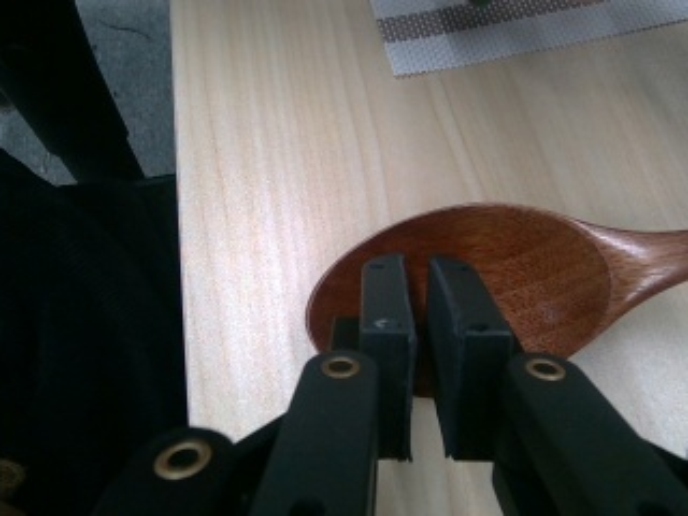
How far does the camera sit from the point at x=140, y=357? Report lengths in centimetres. about 20.0 cm
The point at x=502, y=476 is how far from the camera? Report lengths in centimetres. about 6.8 cm
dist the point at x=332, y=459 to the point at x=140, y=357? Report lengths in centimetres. about 17.3 cm
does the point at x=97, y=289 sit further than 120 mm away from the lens yes
